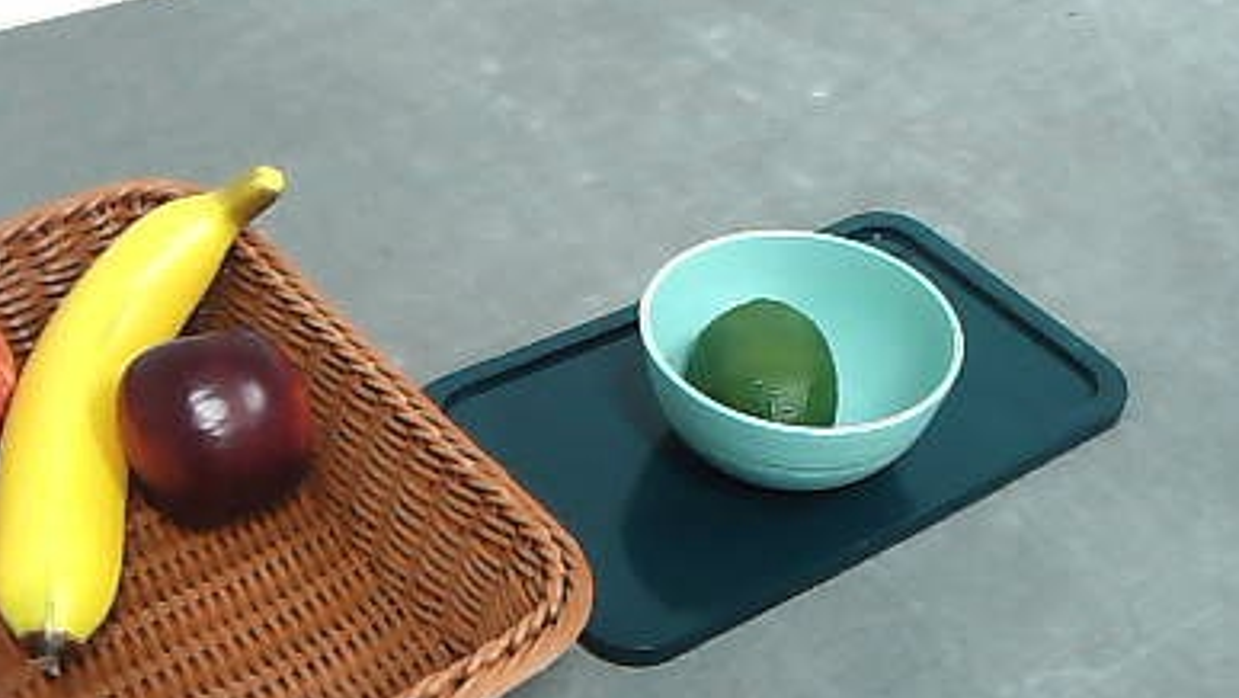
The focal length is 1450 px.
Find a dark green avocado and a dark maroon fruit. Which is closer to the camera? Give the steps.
Dark green avocado: pixel (763, 360), depth ≈ 54.3 cm
Dark maroon fruit: pixel (216, 417), depth ≈ 48.1 cm
Depths: 48.1 < 54.3
Closer to the camera: dark maroon fruit
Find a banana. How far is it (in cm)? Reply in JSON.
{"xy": [100, 417], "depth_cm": 49.8}
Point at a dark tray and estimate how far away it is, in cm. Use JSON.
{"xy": [994, 405], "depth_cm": 59.4}
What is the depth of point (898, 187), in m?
0.71
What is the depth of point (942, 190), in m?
0.71
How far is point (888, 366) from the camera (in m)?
0.57
